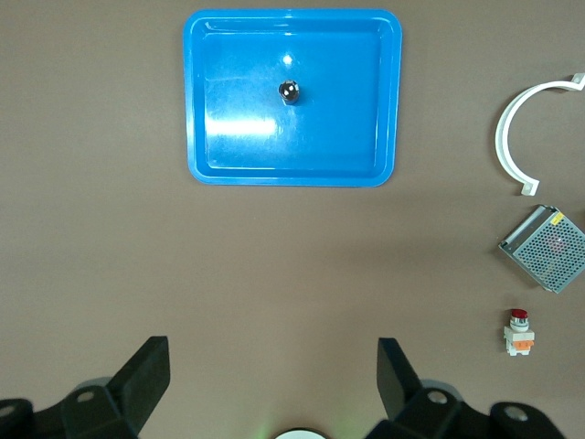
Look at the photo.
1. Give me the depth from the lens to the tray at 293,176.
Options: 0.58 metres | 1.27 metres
0.58 metres
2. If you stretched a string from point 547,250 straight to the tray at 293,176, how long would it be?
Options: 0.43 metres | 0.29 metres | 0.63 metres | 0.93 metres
0.43 metres
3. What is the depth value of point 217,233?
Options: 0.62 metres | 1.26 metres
0.62 metres
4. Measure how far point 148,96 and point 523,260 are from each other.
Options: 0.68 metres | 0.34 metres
0.68 metres
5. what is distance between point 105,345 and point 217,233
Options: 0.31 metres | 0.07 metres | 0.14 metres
0.31 metres
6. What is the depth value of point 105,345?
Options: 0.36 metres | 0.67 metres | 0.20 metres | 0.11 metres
0.67 metres
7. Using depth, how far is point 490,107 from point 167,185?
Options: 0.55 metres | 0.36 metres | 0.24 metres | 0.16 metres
0.55 metres
